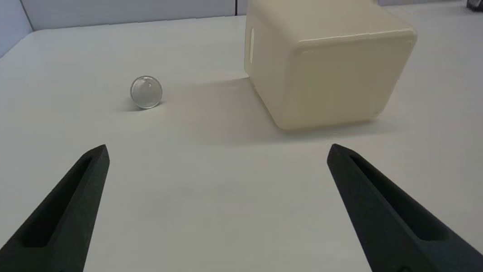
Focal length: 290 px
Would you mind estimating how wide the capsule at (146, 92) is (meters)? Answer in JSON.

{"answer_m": 0.037}

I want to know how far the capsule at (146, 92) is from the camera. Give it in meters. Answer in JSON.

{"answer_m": 0.332}

